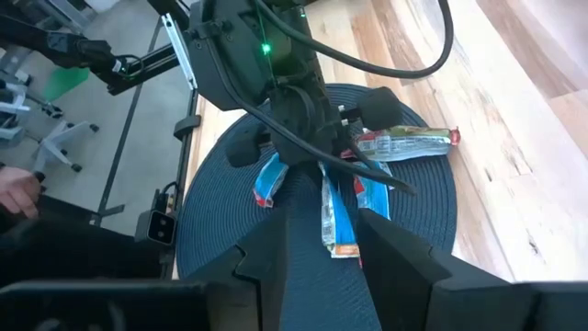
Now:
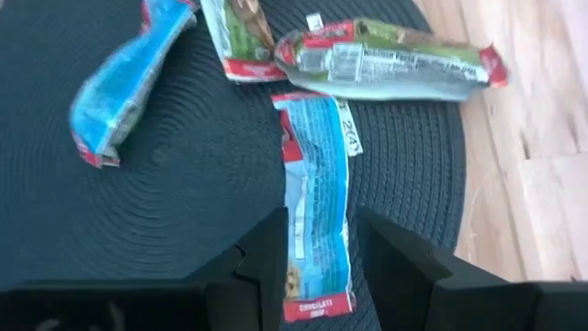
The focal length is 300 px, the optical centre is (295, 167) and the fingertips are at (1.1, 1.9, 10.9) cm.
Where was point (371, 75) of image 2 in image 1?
[396, 149]
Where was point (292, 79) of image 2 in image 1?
[356, 156]
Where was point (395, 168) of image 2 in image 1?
[415, 193]
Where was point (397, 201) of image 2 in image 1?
[418, 211]
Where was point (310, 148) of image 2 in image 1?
[368, 185]
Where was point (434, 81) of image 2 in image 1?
[427, 147]
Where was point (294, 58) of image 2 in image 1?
[356, 146]
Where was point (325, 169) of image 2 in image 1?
[376, 197]
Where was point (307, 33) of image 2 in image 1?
[362, 134]
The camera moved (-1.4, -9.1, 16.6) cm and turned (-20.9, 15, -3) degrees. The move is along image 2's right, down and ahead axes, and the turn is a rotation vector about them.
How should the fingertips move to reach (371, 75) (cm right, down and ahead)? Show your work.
Match in image 1: (396, 149)
Lens distortion: small
Corrected for the turn = (396, 149) rotated by (20.9, -15, 3) degrees = (322, 39)
Disparity in x = 322 - 371 = -49 px
Pixels from centre = 322 - 295 = 27 px
Depth = (focal length * move right - pixels from centre * move ahead) / disparity = (300 * (-1.4) - 27 * 16.6) / (-49) = (-420 - 448.2) / (-49) = -868.2 / (-49) = 17.7 cm
Right of the camera = (x - centre x) * depth / focal length = (371 - 295) * 17.7 / 300 = 4.5 cm
Down from the camera = (y - centre y) * depth / focal length = (75 - 167) * 17.7 / 300 = -5.4 cm
From the fingertips = (right, down, depth) - fingertips = (4.5, -5.4, 17.7) - (1.1, 1.9, 10.9) = (3.4, -7.3, 6.8) cm
Would the fingertips close on that exact spot? no
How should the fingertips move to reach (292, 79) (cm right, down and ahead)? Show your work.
Match in image 1: (356, 156)
Lens distortion: small
Corrected for the turn = (356, 156) rotated by (20.9, -15, 3) degrees = (281, 42)
Disparity in y = 42 - 79 = -37 px
Pixels from centre = 42 - 167 = -125 px
Depth = (focal length * move down - pixels from centre * move ahead) / disparity = (300 * (-9.1) - (-125) * 16.6) / (-37) = (-2730 - (-2075)) / (-37) = -655 / (-37) = 17.7 cm
Right of the camera = (x - centre x) * depth / focal length = (292 - 295) * 17.7 / 300 = -0.2 cm
Down from the camera = (y - centre y) * depth / focal length = (79 - 167) * 17.7 / 300 = -5.2 cm
From the fingertips = (right, down, depth) - fingertips = (-0.2, -5.2, 17.7) - (1.1, 1.9, 10.9) = (-1.3, -7.1, 6.8) cm
Would the fingertips close on that exact spot? no
